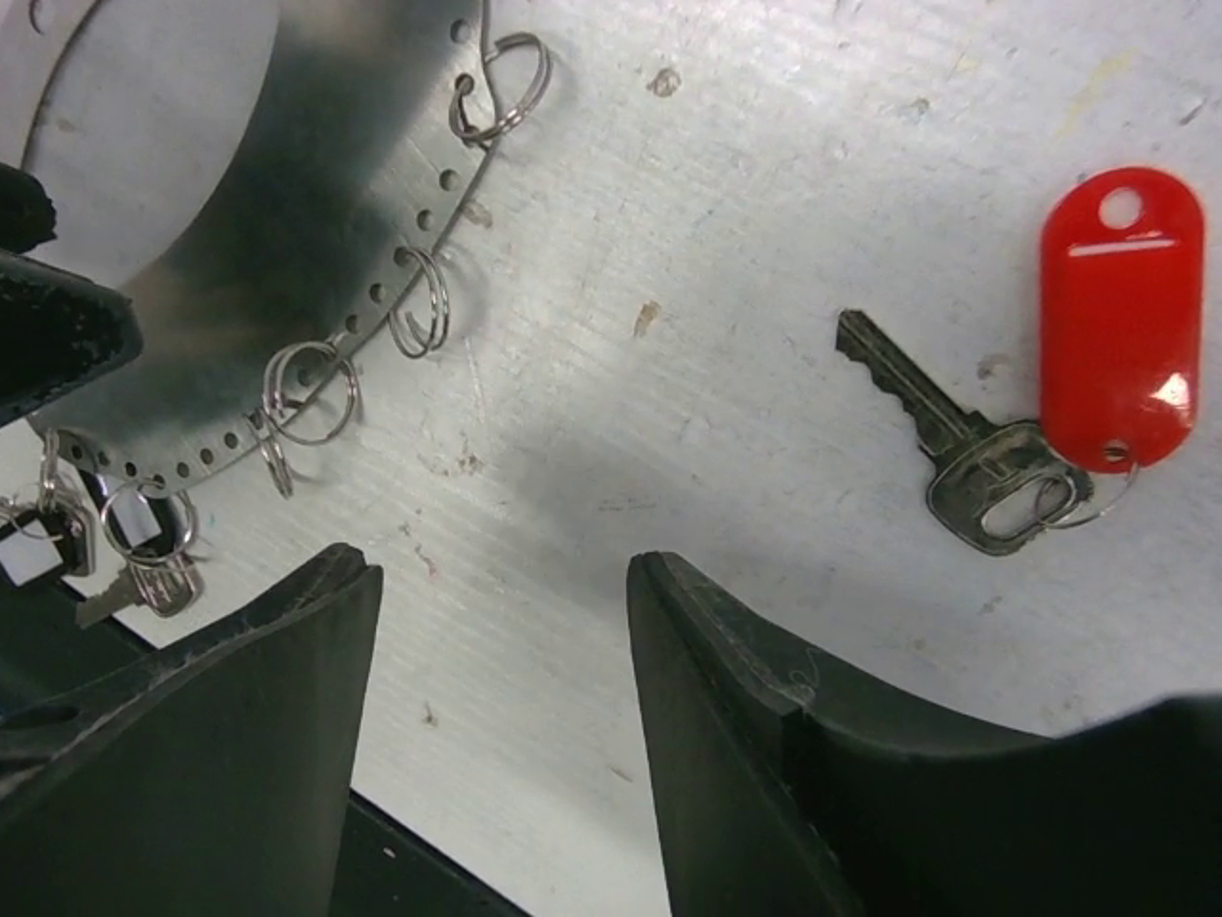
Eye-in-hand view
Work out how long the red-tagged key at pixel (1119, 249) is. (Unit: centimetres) Tip to tip, the red-tagged key at pixel (1119, 249) measures about 4.9 cm.
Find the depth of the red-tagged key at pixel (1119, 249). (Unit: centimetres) The range from the camera to the red-tagged key at pixel (1119, 249) is 13.0 cm.
